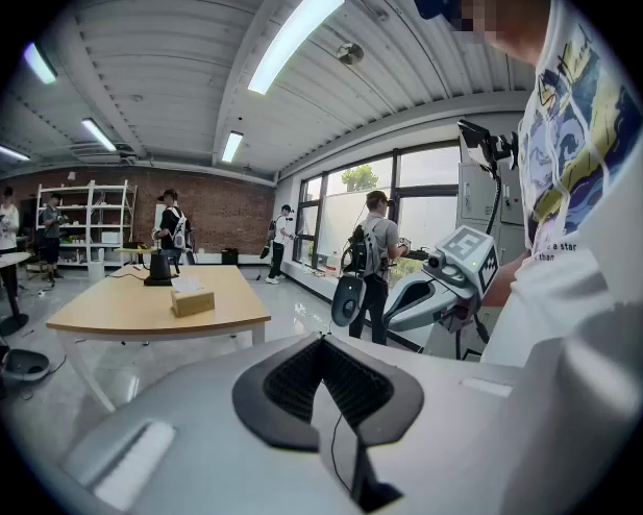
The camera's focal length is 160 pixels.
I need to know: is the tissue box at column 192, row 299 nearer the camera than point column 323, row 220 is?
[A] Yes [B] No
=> A
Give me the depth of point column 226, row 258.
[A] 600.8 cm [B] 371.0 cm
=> B
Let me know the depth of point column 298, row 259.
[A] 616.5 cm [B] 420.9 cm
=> B
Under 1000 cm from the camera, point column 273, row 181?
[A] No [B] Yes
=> B
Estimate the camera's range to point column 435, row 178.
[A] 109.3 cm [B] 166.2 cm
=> B
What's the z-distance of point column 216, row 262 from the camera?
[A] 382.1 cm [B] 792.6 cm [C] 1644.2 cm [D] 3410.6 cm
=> A
